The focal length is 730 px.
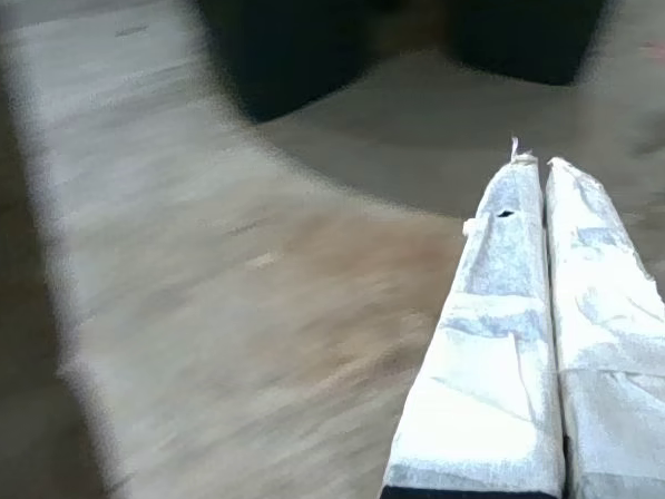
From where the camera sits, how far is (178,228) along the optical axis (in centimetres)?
103.0

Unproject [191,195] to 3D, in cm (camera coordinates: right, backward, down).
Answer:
(-19.2, -106.8, -7.6)

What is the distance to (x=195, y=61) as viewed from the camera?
4.154 feet

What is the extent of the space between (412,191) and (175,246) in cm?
32.8

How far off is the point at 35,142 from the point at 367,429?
2.284 ft

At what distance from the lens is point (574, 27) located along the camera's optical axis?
1.049 metres

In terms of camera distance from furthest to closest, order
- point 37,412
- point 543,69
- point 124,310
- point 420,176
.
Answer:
1. point 543,69
2. point 420,176
3. point 124,310
4. point 37,412

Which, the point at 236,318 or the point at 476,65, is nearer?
the point at 236,318

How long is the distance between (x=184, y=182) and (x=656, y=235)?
0.672 m

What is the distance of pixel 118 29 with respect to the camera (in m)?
1.350

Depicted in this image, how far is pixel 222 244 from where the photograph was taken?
100.5cm

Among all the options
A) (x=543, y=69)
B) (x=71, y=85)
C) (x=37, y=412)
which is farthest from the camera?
(x=71, y=85)

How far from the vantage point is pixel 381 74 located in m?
1.207

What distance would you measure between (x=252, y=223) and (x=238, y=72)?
218mm

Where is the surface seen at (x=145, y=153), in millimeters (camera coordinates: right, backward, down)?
(-269, -1135, -144)

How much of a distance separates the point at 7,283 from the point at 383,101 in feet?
1.907

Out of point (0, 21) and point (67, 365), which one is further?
point (0, 21)

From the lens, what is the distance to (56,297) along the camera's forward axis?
97.5 centimetres

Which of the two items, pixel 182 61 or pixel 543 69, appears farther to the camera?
pixel 182 61

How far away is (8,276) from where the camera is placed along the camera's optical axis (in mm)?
1004

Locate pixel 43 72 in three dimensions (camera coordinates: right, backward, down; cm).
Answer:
(-46.3, -128.1, -29.2)

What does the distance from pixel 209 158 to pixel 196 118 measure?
3.89 inches

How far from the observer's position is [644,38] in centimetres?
122.0
